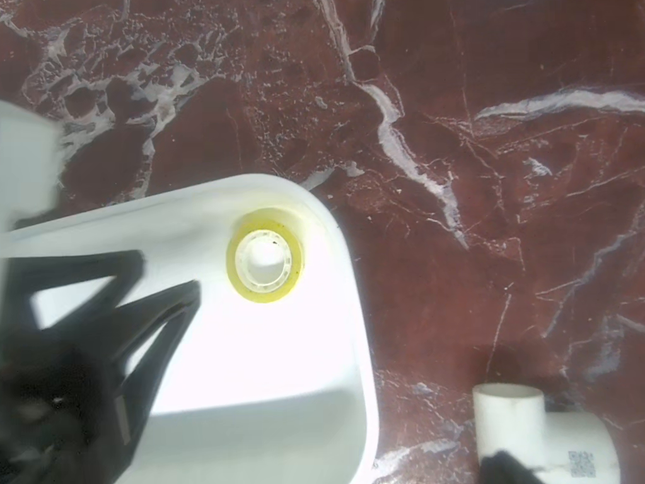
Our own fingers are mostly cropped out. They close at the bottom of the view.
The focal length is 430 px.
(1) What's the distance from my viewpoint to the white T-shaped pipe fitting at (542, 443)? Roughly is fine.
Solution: about 21 centimetres
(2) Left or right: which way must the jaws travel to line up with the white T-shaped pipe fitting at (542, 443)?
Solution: right
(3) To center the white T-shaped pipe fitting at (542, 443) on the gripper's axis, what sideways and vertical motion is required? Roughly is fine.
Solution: right by 13 centimetres / down by 10 centimetres
